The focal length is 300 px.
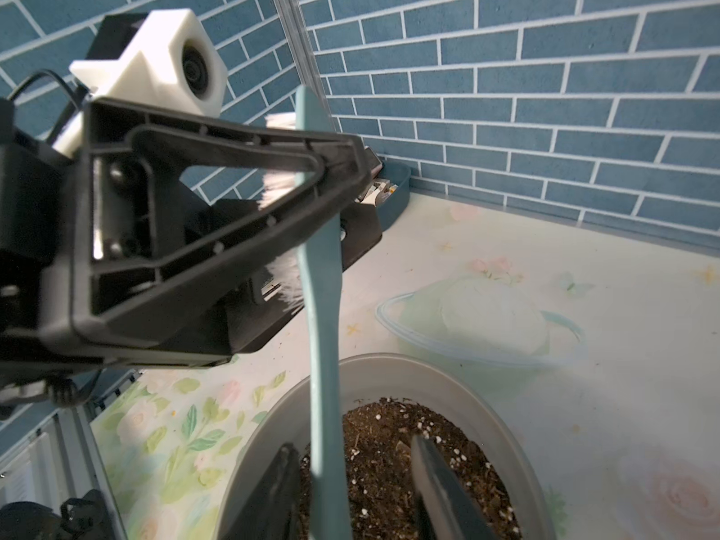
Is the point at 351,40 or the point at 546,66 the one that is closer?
the point at 546,66

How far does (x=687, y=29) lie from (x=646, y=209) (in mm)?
218

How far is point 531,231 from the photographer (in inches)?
21.07

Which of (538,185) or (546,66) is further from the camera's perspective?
(538,185)

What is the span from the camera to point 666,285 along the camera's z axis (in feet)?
1.372

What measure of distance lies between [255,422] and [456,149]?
0.591 m

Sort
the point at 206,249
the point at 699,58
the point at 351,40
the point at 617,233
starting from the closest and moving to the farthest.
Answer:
1. the point at 206,249
2. the point at 699,58
3. the point at 617,233
4. the point at 351,40

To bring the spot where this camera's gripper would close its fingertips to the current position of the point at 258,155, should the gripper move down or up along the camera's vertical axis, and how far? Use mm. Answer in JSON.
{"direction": "up", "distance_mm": 83}

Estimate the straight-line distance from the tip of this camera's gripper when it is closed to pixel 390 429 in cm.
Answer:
21.9

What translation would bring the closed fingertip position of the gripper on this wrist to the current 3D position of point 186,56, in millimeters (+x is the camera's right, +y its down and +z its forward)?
(-55, -121, 9)

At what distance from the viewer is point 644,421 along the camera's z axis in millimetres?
324

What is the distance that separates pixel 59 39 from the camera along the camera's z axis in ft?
1.293

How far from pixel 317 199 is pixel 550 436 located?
379mm

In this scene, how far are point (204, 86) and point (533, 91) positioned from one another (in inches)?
21.14

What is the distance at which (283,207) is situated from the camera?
76 mm

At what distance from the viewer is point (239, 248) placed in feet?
0.243

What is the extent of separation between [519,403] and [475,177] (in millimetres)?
432

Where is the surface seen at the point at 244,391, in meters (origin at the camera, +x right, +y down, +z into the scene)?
(-0.179, 0.175, 0.455)

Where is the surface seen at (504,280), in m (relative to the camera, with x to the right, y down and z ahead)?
(0.223, 0.016, 0.482)

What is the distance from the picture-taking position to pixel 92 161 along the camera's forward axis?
70 mm

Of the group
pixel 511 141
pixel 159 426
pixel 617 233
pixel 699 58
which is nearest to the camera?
pixel 699 58

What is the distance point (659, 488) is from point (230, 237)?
1.383 feet

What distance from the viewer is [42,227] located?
0.071 metres

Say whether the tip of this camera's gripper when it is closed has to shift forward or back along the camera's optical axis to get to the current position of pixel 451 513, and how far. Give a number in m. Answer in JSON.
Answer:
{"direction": "back", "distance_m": 0.033}

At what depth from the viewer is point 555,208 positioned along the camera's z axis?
574 millimetres

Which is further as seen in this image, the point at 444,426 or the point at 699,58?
the point at 699,58

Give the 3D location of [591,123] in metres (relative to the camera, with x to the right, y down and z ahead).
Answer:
(0.338, -0.199, 0.467)
